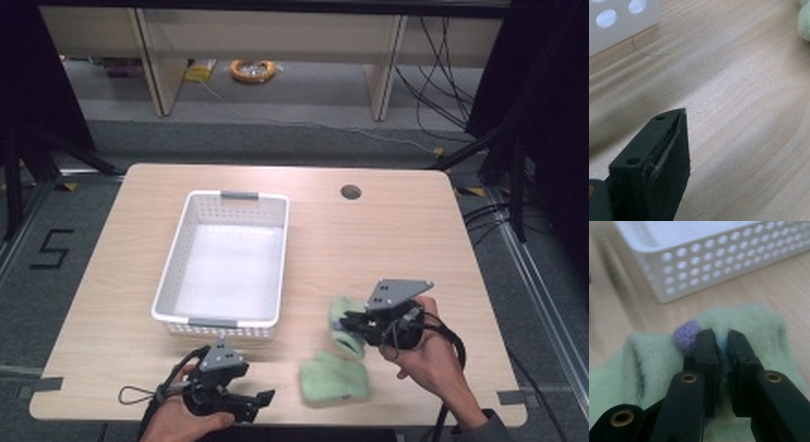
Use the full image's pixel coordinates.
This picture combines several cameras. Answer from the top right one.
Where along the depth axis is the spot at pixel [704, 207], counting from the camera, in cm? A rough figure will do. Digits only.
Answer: 12
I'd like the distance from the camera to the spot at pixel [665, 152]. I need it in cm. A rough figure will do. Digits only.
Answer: 8
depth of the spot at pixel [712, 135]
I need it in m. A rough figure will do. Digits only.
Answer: 0.14
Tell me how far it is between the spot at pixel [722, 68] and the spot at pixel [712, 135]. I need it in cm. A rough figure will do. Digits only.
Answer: 4
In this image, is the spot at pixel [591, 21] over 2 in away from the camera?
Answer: Yes.
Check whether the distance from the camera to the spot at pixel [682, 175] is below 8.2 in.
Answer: Yes.
